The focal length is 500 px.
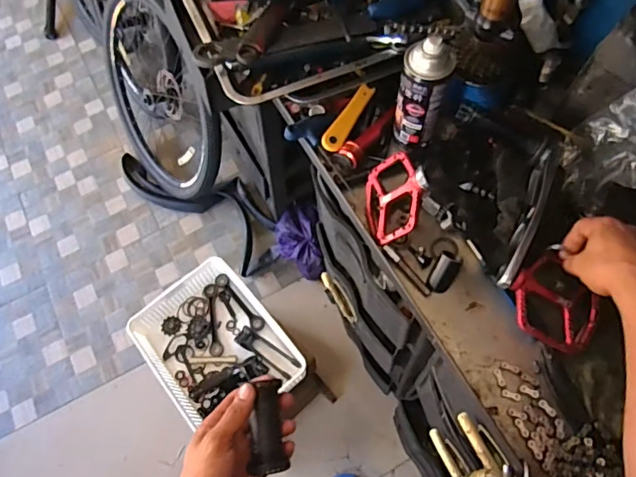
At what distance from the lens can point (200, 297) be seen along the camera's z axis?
115.4 centimetres

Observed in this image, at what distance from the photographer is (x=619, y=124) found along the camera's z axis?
635 millimetres

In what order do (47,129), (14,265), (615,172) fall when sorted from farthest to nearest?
1. (47,129)
2. (14,265)
3. (615,172)

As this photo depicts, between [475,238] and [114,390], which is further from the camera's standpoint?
[114,390]

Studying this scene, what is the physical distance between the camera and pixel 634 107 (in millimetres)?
615

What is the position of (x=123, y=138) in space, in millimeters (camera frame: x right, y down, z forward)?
(-722, -372, 1868)

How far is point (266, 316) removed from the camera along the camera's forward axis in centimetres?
111.3

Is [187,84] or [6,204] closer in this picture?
[187,84]

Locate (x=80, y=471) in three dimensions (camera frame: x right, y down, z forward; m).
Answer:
(-0.658, 0.645, 1.391)

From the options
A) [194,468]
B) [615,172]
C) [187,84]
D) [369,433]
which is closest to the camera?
[194,468]

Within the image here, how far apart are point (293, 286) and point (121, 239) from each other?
618mm

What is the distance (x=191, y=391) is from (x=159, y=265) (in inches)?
26.96

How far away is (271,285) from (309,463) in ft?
1.74

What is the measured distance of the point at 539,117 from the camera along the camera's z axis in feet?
2.45

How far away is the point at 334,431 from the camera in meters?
1.39

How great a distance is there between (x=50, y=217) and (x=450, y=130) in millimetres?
1526

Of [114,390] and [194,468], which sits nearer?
[194,468]

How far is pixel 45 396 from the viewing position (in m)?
1.49

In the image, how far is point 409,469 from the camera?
1.31m

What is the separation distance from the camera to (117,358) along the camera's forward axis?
5.030 feet

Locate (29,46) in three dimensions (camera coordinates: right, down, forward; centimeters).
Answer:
(-123.0, -81.9, 214.5)

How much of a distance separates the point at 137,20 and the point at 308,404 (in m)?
1.34

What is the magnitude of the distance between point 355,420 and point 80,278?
3.276ft
